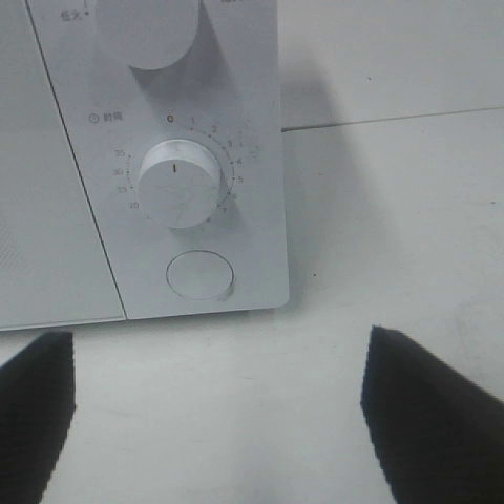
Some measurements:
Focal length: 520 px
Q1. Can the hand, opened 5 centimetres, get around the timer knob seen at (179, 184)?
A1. Yep

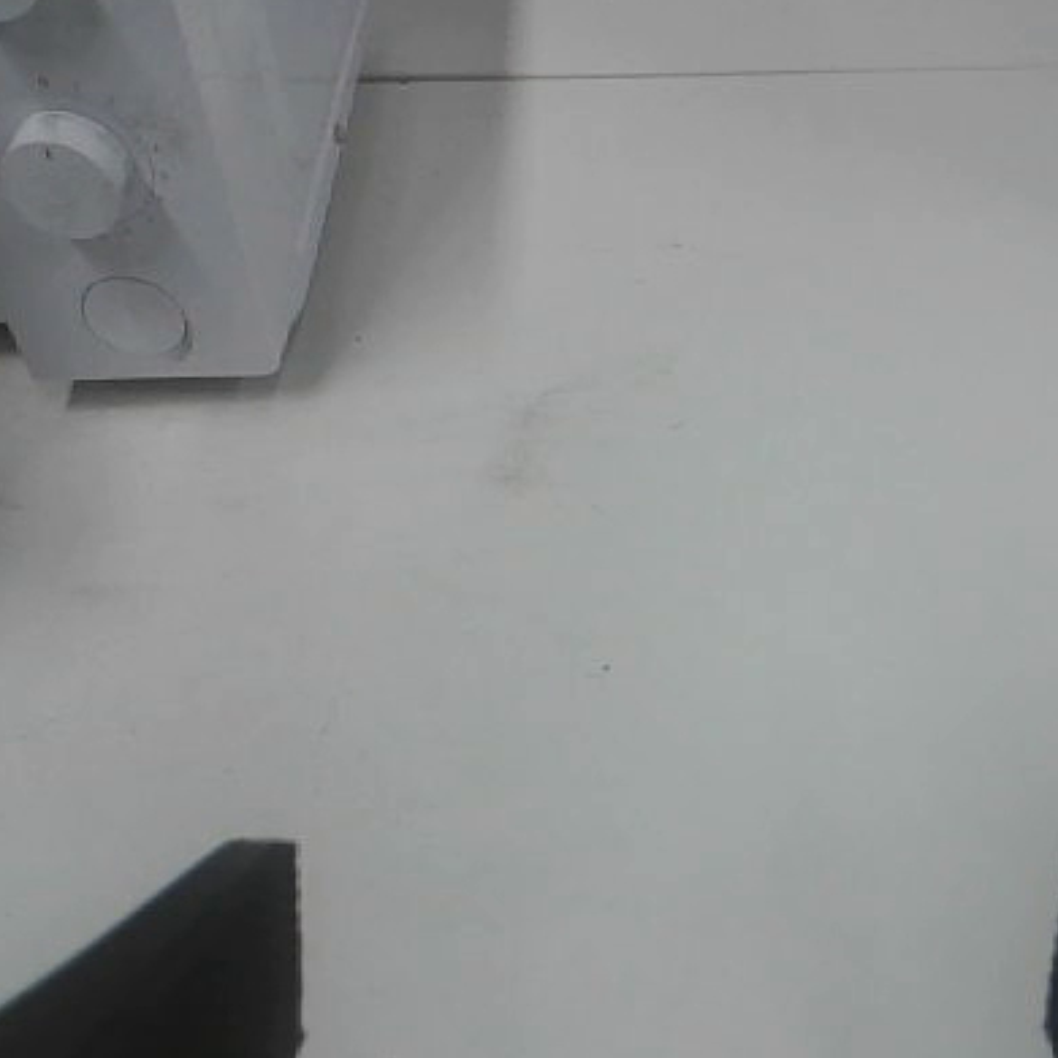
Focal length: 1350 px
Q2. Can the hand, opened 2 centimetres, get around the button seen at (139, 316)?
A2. Nope

